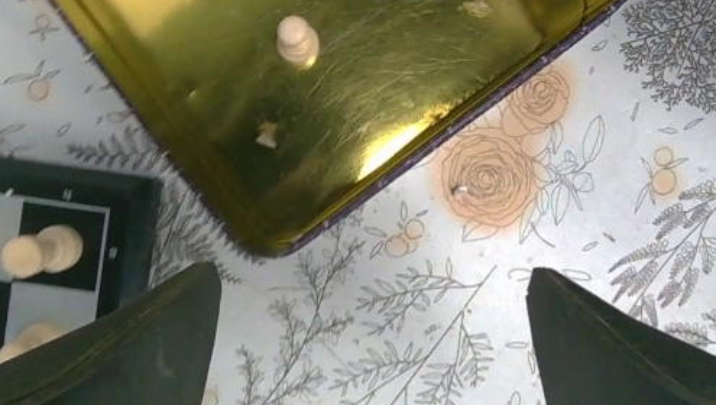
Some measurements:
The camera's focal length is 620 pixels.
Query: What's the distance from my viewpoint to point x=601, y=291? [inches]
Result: 10.4 inches from the camera.
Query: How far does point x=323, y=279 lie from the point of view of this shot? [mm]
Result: Roughly 262 millimetres from the viewpoint.
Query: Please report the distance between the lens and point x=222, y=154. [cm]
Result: I'd estimate 25.6 centimetres.
